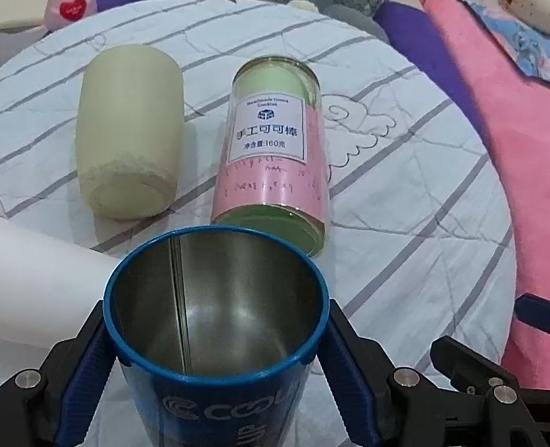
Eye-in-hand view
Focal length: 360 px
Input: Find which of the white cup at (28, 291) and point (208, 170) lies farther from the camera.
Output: point (208, 170)
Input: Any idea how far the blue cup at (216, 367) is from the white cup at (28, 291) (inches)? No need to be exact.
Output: 4 in
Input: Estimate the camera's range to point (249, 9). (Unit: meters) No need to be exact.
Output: 0.40 m
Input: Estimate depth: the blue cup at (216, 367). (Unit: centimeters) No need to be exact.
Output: 13 cm
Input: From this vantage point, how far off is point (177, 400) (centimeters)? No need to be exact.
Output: 9 cm
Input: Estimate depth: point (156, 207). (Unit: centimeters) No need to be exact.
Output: 22 cm
